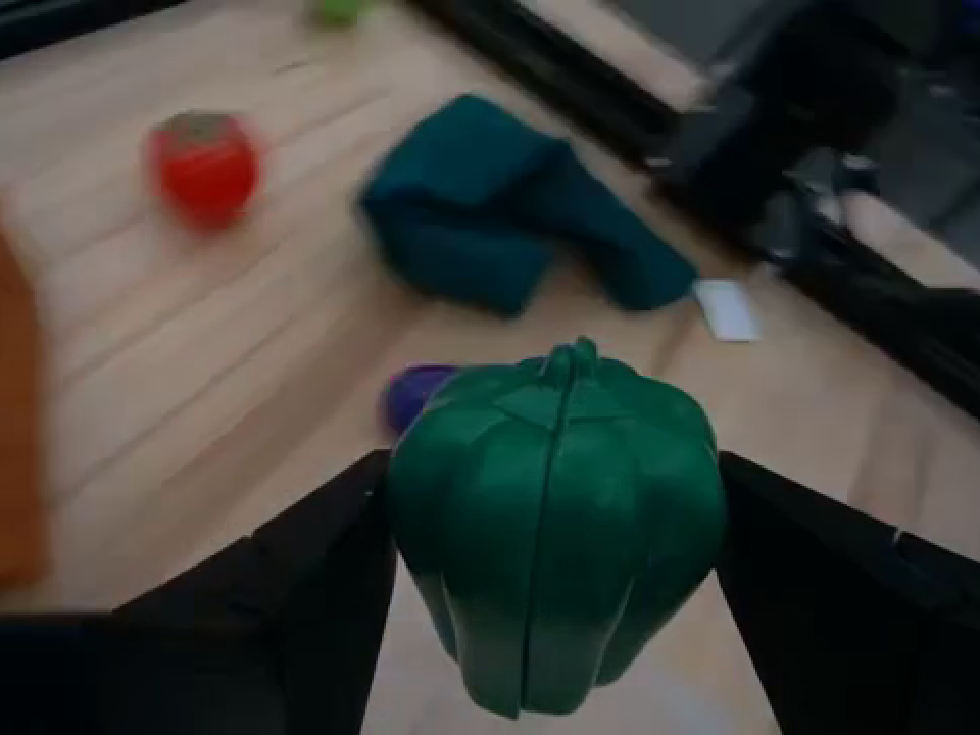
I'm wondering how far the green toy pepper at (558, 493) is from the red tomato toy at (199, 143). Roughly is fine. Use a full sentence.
The real-world distance between the red tomato toy at (199, 143) and the green toy pepper at (558, 493) is approximately 0.30 m.
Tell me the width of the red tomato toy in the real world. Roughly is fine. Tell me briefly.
The red tomato toy is roughly 0.05 m across.
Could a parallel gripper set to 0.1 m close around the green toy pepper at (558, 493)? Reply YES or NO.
YES
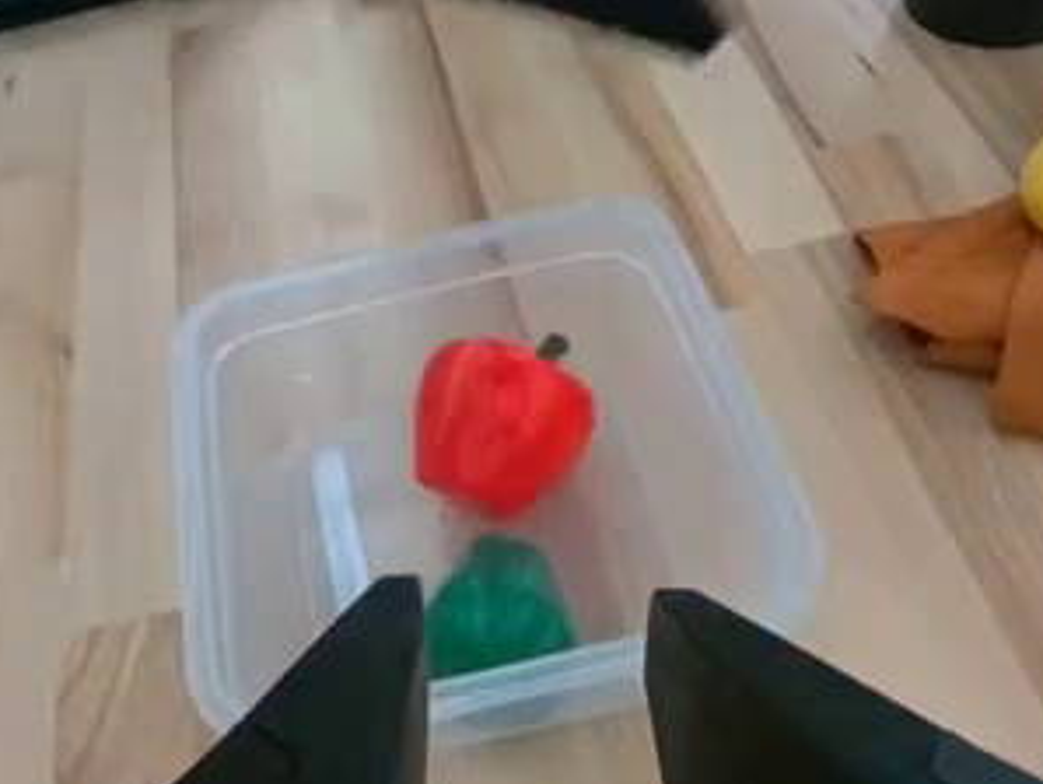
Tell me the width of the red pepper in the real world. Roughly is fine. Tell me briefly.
The red pepper is roughly 0.06 m across.
